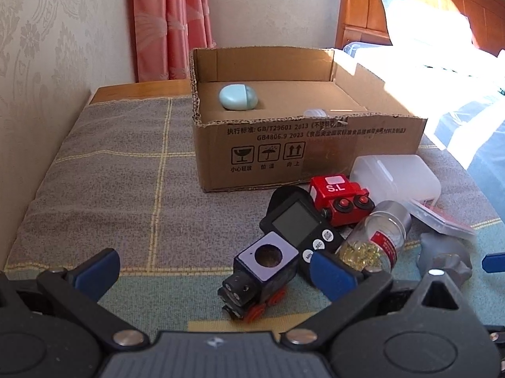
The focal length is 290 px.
ok so the box @ [267, 146] and the egg @ [236, 96], which one is further away from the camera in this shot Answer: egg
If you measured straight from the box @ [267, 146] to the egg @ [236, 96] with a ruler, what would you get? Use centimetres. Digits only. Answer: 13.9
Do you know how wide the egg @ [236, 96] is? Use centimetres. Digits only. Answer: 5.0
